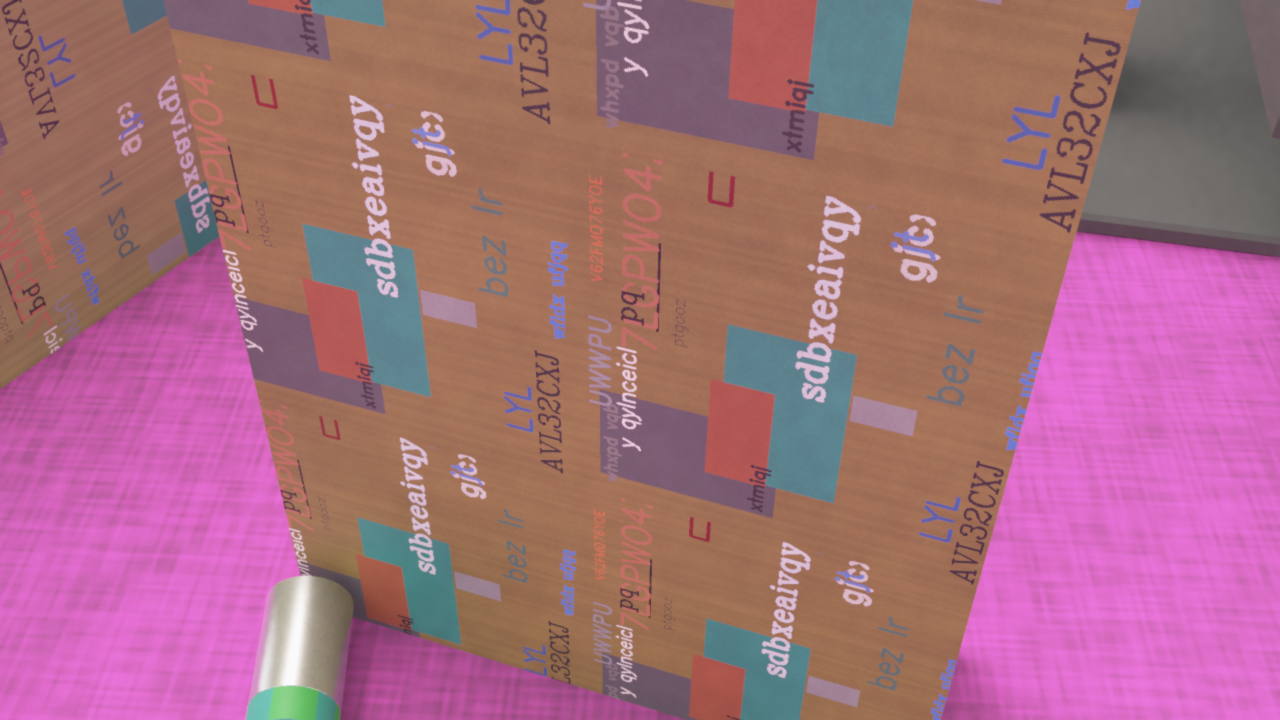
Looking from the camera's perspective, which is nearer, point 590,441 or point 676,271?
point 676,271

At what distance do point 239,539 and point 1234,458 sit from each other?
0.344m

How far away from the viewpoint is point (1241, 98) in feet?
2.139

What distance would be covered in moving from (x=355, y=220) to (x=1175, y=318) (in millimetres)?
357

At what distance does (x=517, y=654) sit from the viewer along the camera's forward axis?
0.421 meters

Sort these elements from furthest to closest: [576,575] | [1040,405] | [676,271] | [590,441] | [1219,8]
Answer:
[1219,8] → [1040,405] → [576,575] → [590,441] → [676,271]

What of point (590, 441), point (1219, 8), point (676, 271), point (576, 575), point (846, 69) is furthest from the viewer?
point (1219, 8)

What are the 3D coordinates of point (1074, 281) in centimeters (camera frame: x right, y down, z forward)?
(17.5, -3.2, 56.7)

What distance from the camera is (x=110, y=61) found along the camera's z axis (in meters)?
0.498

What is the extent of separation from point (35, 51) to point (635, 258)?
27.3cm

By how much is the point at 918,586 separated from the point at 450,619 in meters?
0.150

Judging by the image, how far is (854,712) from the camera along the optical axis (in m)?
0.383

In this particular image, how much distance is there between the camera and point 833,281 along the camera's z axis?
0.949ft

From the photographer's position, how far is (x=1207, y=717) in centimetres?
41.7

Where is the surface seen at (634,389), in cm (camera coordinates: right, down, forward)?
(-0.1, 0.7, 33.0)

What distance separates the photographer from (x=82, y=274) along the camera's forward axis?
0.525 metres

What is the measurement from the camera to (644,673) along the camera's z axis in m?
0.404

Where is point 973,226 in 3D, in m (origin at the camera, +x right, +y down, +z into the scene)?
(0.064, -0.026, 0.269)

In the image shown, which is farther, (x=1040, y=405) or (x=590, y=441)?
(x=1040, y=405)

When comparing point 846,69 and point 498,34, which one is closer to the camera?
point 846,69

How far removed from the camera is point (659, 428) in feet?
1.101

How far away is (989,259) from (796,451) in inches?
2.89

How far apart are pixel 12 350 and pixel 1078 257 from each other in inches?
16.38
